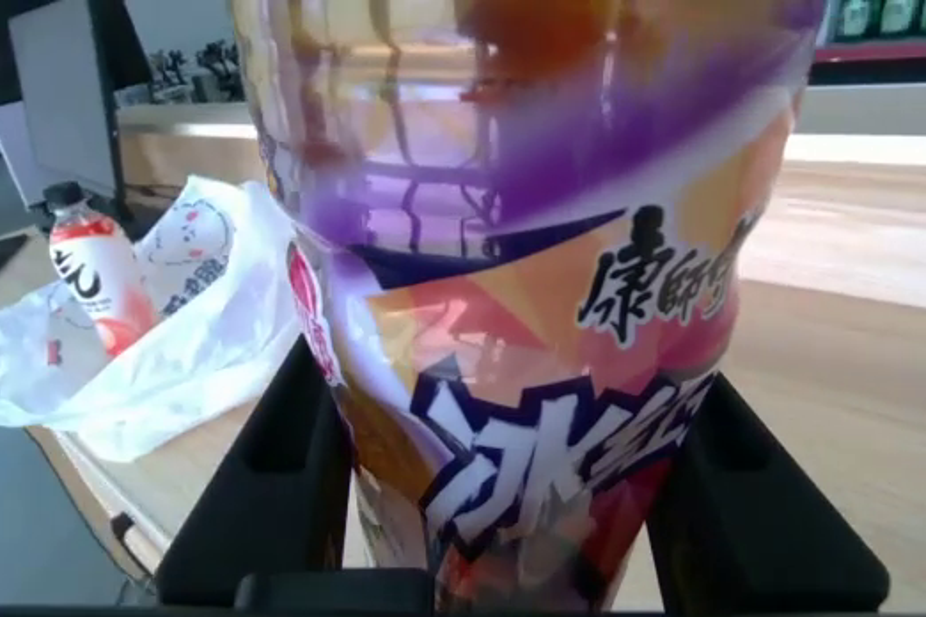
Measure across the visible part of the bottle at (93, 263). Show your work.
True span ≈ 7.2 cm
Edges: (65, 282), (129, 241)
Apparent span = √((129 − 65)² + (282 − 241)²) = 76 px
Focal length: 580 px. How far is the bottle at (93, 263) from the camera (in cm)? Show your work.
Distance = focal length × true span ÷ apparent span = 580 × 7.2 ÷ 76 = 54.9 cm
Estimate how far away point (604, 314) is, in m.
0.064
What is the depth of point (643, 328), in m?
0.067
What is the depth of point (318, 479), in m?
0.079
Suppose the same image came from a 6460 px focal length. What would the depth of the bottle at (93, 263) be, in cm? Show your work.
Distance = focal length × true span ÷ apparent span = 6460 × 7.2 ÷ 76 = 612.0 cm
